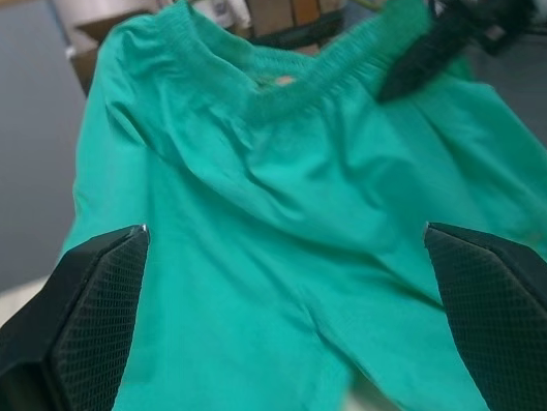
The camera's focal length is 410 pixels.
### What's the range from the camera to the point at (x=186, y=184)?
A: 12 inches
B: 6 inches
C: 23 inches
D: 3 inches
A

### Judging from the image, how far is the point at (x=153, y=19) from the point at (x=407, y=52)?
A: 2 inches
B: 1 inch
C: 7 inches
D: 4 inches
C

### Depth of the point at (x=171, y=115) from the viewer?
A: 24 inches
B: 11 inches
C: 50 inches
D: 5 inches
B

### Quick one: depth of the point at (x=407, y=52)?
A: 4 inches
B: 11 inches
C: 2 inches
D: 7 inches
B

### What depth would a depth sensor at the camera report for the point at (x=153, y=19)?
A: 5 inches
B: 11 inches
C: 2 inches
B

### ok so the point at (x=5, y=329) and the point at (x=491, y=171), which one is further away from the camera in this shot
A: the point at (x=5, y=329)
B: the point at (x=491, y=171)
B

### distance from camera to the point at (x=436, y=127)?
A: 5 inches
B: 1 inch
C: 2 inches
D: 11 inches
D

